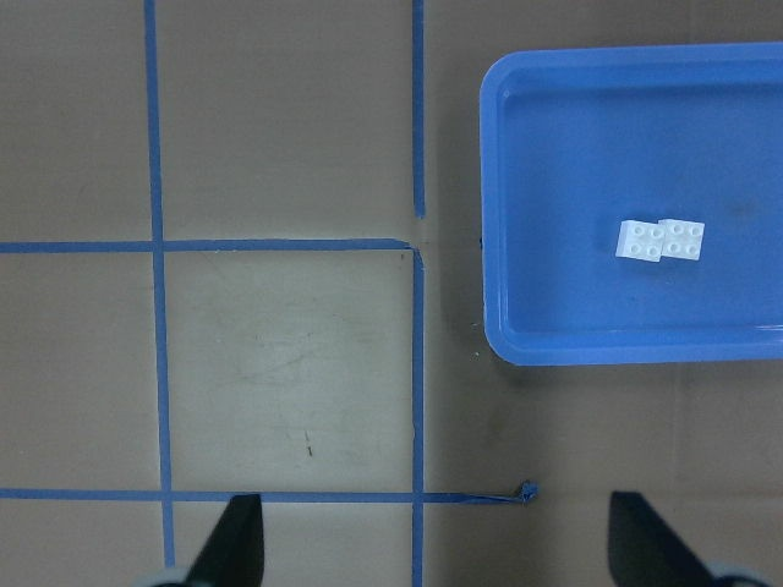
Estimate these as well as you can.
would 600 mm of forward travel leave the gripper short of the white block located at 640,241
Write 1 for yes and 0 for no. Answer: 0
How far to go forward till I'm level with the blue tray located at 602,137? (Unit: millimetres) Number only. Answer: 365
Tell me which way, left or right, the TCP should go for the white block located at 640,241. Answer: right
Sideways and up-down adjustment to point the claw at the blue tray? (Unit: millimetres) Number only. Count right and up as positive. Answer: [+169, +158]
